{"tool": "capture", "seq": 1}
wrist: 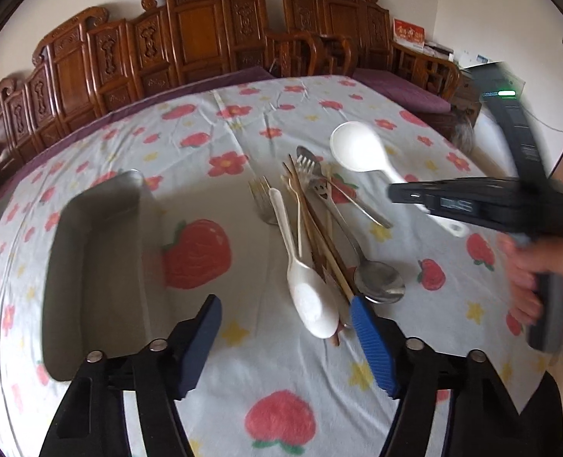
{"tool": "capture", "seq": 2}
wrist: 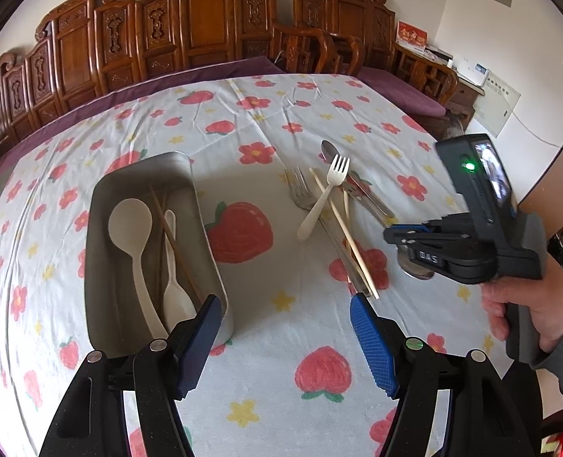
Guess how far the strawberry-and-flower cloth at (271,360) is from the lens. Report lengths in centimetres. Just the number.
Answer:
17.9
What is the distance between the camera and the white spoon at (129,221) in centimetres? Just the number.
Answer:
22.0
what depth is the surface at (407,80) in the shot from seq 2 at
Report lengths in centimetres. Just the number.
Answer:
110.8
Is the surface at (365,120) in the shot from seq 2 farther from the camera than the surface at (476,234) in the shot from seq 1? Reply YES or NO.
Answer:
YES
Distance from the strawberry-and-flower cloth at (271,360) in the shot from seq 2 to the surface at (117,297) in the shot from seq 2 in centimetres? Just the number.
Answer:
16.4
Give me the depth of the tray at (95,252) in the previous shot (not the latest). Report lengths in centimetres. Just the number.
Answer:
21.3
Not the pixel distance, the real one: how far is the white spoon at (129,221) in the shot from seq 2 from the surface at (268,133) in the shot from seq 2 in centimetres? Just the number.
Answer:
25.3
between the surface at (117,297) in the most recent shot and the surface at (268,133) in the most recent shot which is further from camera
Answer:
surface at (268,133) in the most recent shot
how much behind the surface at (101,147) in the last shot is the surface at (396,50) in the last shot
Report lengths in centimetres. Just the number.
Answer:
72.9
